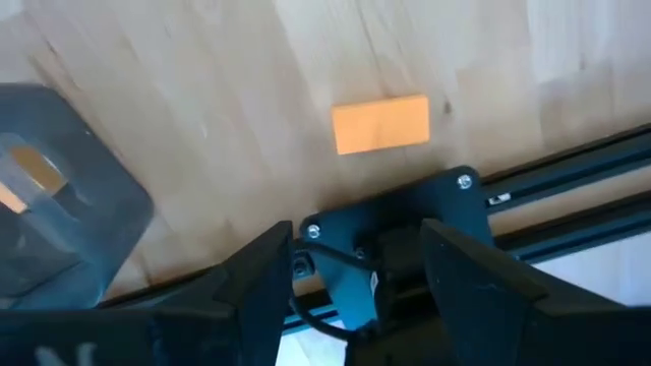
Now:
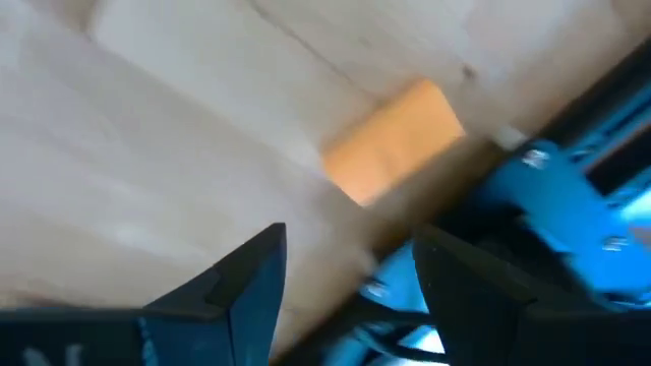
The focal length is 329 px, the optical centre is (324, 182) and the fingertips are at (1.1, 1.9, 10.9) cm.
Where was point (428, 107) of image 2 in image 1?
[416, 111]
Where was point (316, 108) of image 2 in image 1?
[349, 73]
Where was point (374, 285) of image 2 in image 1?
[313, 226]
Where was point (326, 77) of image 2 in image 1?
[365, 56]
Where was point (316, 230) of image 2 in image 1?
[294, 165]
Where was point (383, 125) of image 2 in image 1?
[384, 108]
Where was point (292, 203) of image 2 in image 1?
[291, 133]
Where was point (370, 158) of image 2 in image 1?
[366, 126]
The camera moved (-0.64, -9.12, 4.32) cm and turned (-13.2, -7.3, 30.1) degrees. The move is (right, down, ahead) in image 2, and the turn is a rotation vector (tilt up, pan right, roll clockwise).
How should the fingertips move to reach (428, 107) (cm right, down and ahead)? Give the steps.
Same point in image 1: (416, 111)
Lens distortion: small
With the camera's turn undone = (416, 111) rotated by (13.2, 7.3, -30.1) degrees = (396, -30)
Shift in y = -30 - 107 = -137 px
Pixels from centre = -30 - 182 = -212 px
Depth = (focal length * move down - pixels from centre * move ahead) / shift = (329 * (-9.12) - (-212) * 4.32) / (-137) = (-3000.48 - (-915.84)) / (-137) = -2084.64 / (-137) = 15.2 cm
Right of the camera = (x - centre x) * depth / focal length = (428 - 324) * 15.2 / 329 = 4.8 cm
Down from the camera = (y - centre y) * depth / focal length = (107 - 182) * 15.2 / 329 = -3.5 cm
From the fingertips = (right, down, depth) - fingertips = (4.8, -3.5, 15.2) - (1.1, 1.9, 10.9) = (3.7, -5.4, 4.3) cm
Is that point where the fingertips would close? no
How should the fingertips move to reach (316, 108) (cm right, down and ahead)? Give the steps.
Same point in image 1: (349, 73)
Lens distortion: small
With the camera's turn undone = (349, 73) rotated by (13.2, 7.3, -30.1) degrees = (308, -26)
Shift in y = -26 - 108 = -134 px
Pixels from centre = -26 - 182 = -208 px
Depth = (focal length * move down - pixels from centre * move ahead) / shift = (329 * (-9.12) - (-208) * 4.32) / (-134) = (-3000.48 - (-898.56)) / (-134) = -2101.92 / (-134) = 15.7 cm
Right of the camera = (x - centre x) * depth / focal length = (316 - 324) * 15.7 / 329 = -0.4 cm
Down from the camera = (y - centre y) * depth / focal length = (108 - 182) * 15.7 / 329 = -3.5 cm
From the fingertips = (right, down, depth) - fingertips = (-0.4, -3.5, 15.7) - (1.1, 1.9, 10.9) = (-1.5, -5.4, 4.8) cm
Is that point where the fingertips would close? no
